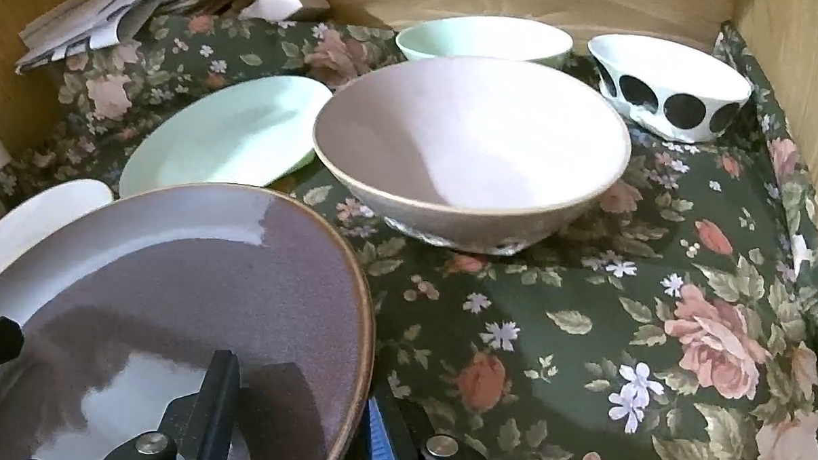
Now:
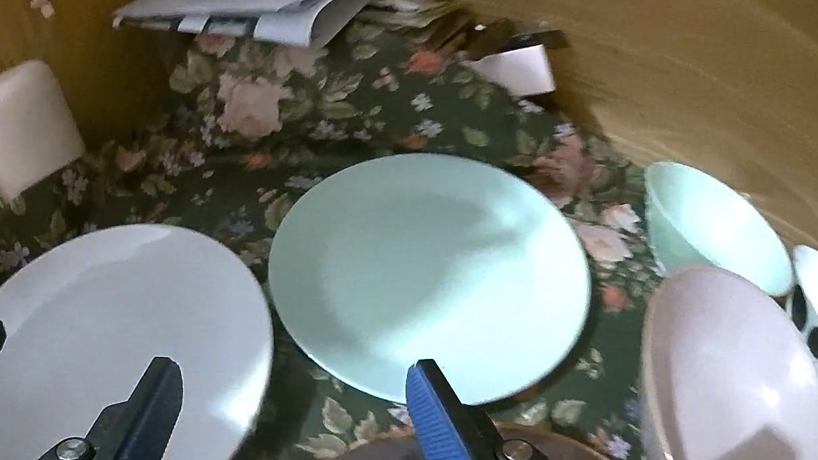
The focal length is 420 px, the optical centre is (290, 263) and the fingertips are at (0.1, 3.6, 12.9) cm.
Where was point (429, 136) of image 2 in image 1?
[221, 72]
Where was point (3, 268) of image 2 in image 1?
out of view
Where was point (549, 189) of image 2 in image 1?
[330, 77]
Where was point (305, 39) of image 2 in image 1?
[115, 38]
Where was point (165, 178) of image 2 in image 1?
[71, 167]
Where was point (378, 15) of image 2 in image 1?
[170, 6]
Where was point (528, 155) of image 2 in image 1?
[297, 57]
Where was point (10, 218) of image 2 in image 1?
out of view
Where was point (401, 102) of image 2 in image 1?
[194, 55]
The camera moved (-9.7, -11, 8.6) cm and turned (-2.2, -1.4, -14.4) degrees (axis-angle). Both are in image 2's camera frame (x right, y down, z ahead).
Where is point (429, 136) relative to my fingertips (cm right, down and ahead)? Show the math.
Same point in image 1: (221, 72)
Lens distortion: too large to triangulate
Depth by eye ≈ 25.2 cm
Right of the camera ≈ 8.9 cm
Down from the camera ≈ -8.2 cm
Offset = (right, down, depth) - fingertips = (8.9, -8.2, 25.2) - (0.1, 3.6, 12.9) = (8.8, -11.8, 12.3) cm
Between the fingers? no
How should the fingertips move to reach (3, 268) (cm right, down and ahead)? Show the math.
Same point in image 1: out of view, so can't triangulate
Depth by eye ≈ 24.7 cm
Right of the camera ≈ -20.3 cm
Down from the camera ≈ 0.4 cm
Offset = (right, down, depth) - fingertips = (-20.3, 0.4, 24.7) - (0.1, 3.6, 12.9) = (-20.4, -3.2, 11.8) cm
Between the fingers? no
